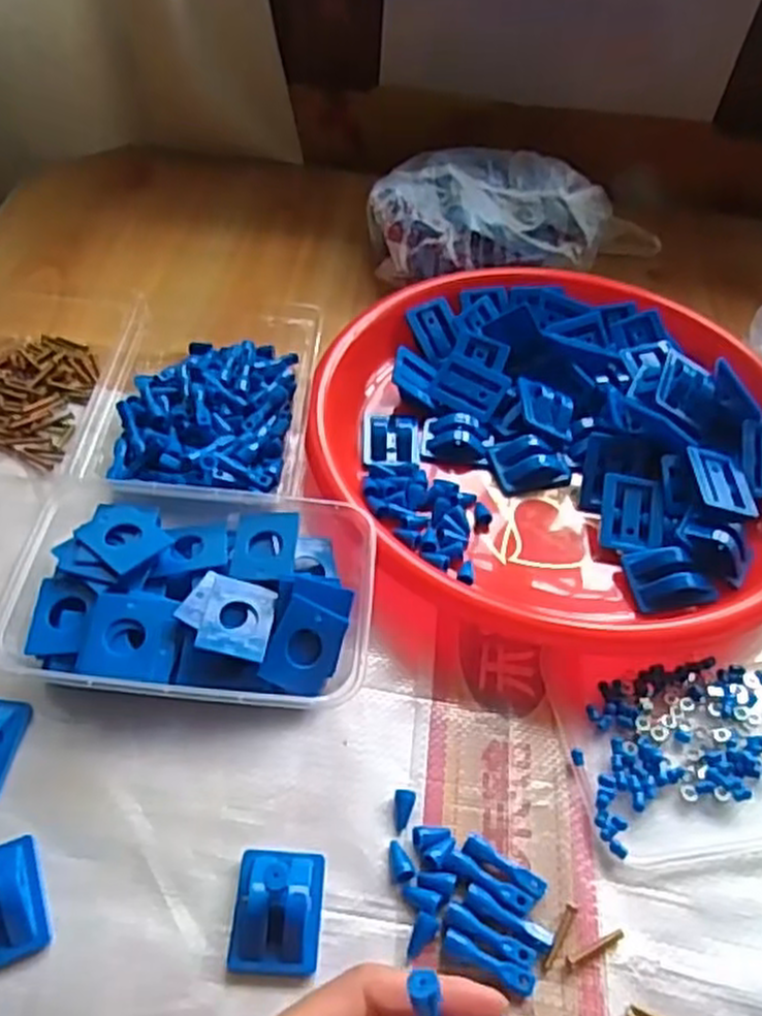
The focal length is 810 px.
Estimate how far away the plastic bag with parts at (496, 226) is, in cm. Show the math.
Opposite edges: (377, 266), (661, 242)
Actual span ≈ 21.8 cm
Span in pixels = √((661 − 377)² + (266 − 242)²) = 285 px
Distance = focal length × actual span ÷ span in pixels = 810 × 21.8 ÷ 285 = 62.0 cm
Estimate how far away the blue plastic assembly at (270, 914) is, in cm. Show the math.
Opposite edges: (275, 850), (275, 977)
Actual span ≈ 5.0 cm
Span in pixels = 977 − 850 = 127 px
Distance = focal length × actual span ÷ span in pixels = 810 × 5.0 ÷ 127 = 31.9 cm
